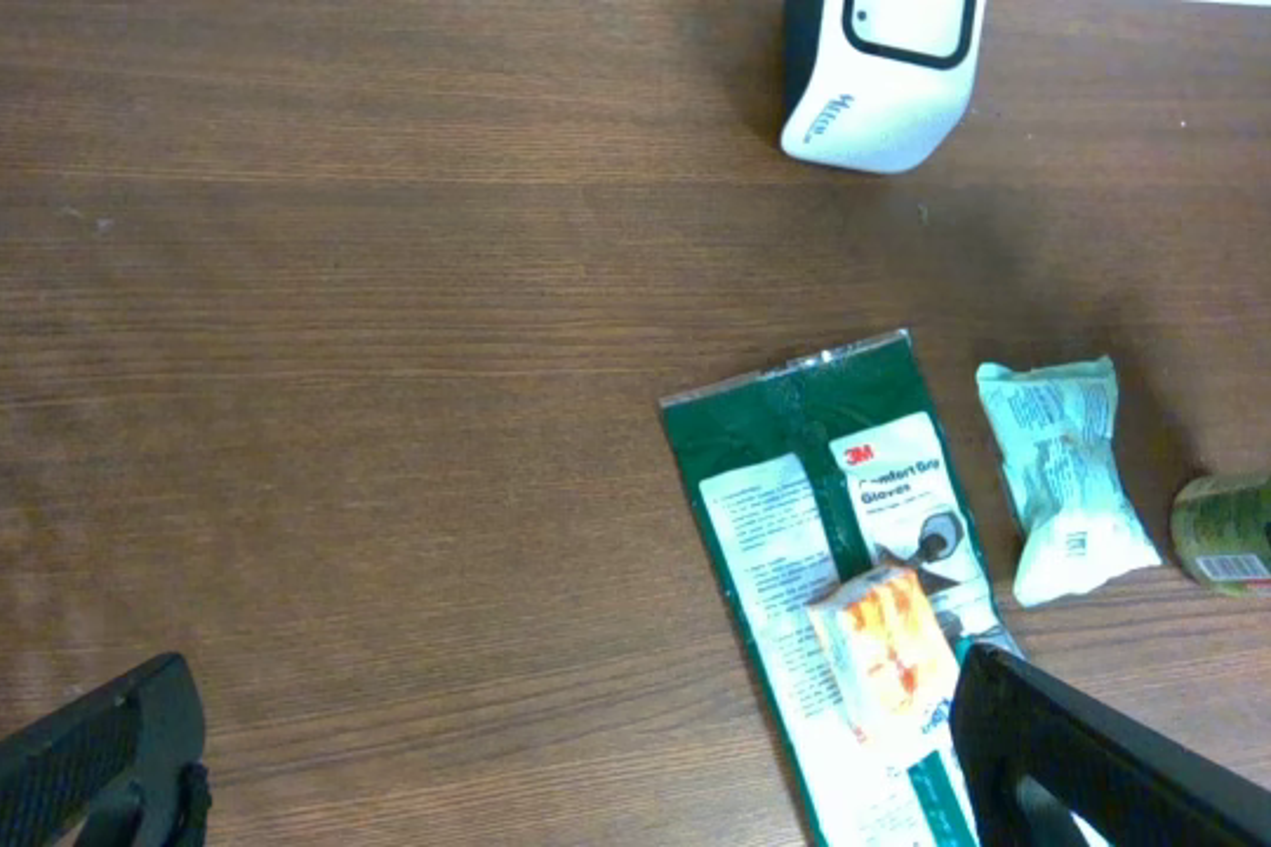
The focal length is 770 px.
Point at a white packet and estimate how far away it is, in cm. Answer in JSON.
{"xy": [1053, 403], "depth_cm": 38.3}
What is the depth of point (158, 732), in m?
0.086
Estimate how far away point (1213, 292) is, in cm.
48.4
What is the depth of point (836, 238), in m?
0.430
